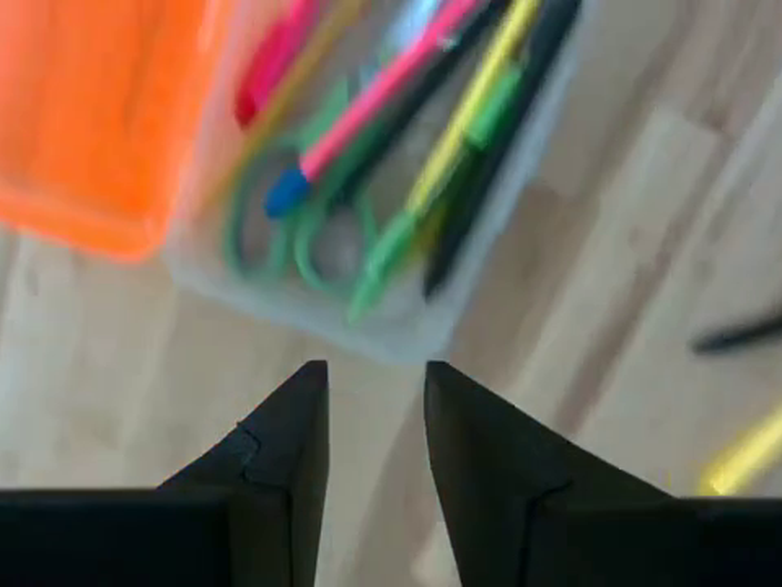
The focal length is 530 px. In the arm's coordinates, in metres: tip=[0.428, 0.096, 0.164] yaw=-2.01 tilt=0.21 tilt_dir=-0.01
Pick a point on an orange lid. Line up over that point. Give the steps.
Orange lid: at (23, 103)
Where the gripper would land: (385, 293)
Error right in the image ≈ -0.167 m
Error up in the image ≈ 0.087 m
Image right, in the arm's axes = (cos(yaw), sin(yaw)) = (cos(-2.01), sin(-2.01)) = (-0.425, -0.905)
Image up, in the arm's axes = (-sin(yaw), cos(yaw)) = (0.905, -0.425)
Move = error right · image right + error up · image up = -0.167 · (-0.425, -0.905) + 0.087 · (0.905, -0.425) = (0.150, 0.114) m
Target = tip + move = (0.428, 0.096) + (0.150, 0.114) = (0.578, 0.210) m
Distance to move = √(0.150² + 0.114²) = 0.188 m
Already lined up (within 0.02 m)? 0.188 ≥ 0.02, so no
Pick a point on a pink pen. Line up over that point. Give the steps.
Pink pen: at (290, 189)
Where the gripper would land: (385, 293)
Error right in the image ≈ -0.042 m
Error up in the image ≈ 0.048 m
Image right, in the arm's axes = (cos(yaw), sin(yaw)) = (cos(-2.01), sin(-2.01)) = (-0.425, -0.905)
Image up, in the arm's axes = (-sin(yaw), cos(yaw)) = (0.905, -0.425)
Move = error right · image right + error up · image up = -0.042 · (-0.425, -0.905) + 0.048 · (0.905, -0.425) = (0.061, 0.018) m
Target = tip + move = (0.428, 0.096) + (0.061, 0.018) = (0.489, 0.114) m
Distance to move = √(0.061² + 0.018²) = 0.064 m
Already lined up (within 0.02 m)? 0.064 ≥ 0.02, so no
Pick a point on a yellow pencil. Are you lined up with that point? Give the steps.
Yellow pencil: at (764, 445)
Where the gripper would land: (385, 293)
Error right in the image ≈ 0.192 m
Error up in the image ≈ -0.079 m
Image right, in the arm's axes = (cos(yaw), sin(yaw)) = (cos(-2.01), sin(-2.01)) = (-0.425, -0.905)
Image up, in the arm's axes = (-sin(yaw), cos(yaw)) = (0.905, -0.425)
Move = error right · image right + error up · image up = 0.192 · (-0.425, -0.905) + (-0.079) · (0.905, -0.425) = (-0.153, -0.140) m
Target = tip + move = (0.428, 0.096) + (-0.153, -0.140) = (0.275, -0.044) m
Distance to move = √((-0.153)² + (-0.140)²) = 0.207 m
Lined up (within 0.02 m)? 0.207 ≥ 0.02, so no
